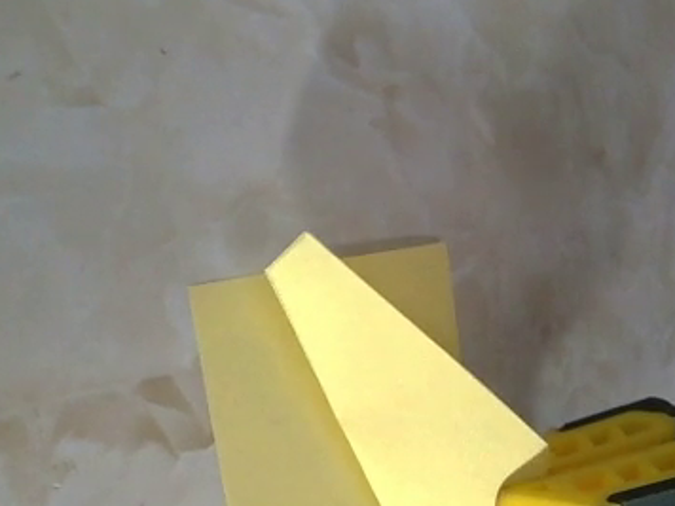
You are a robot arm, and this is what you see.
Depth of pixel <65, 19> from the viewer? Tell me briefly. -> It's about 17.5 cm away.
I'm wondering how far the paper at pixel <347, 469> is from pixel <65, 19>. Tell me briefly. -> 13.8 cm
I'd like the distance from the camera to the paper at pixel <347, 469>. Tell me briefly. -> 21.6 cm, roughly.
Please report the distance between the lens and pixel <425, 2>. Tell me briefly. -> Its depth is about 26.0 cm.
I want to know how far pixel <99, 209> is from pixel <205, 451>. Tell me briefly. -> ~6.4 cm
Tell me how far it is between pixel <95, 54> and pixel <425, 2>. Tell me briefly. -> Roughly 12.4 cm.
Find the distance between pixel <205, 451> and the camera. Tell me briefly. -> 18.7 cm.
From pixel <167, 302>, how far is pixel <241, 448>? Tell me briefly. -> Roughly 4.3 cm in a straight line.
